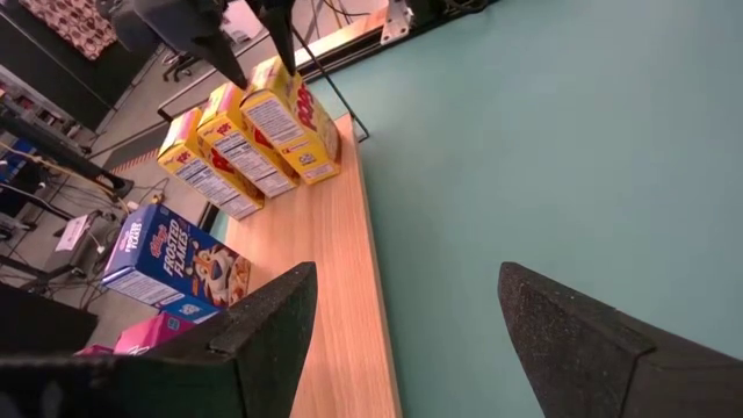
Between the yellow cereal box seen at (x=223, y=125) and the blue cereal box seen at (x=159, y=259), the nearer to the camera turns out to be the blue cereal box.
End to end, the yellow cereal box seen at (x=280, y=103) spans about 130 mm.
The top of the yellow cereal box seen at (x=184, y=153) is 164 mm above the table.
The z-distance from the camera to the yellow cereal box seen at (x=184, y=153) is 390 mm.
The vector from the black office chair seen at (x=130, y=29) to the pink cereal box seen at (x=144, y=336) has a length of 248 mm.
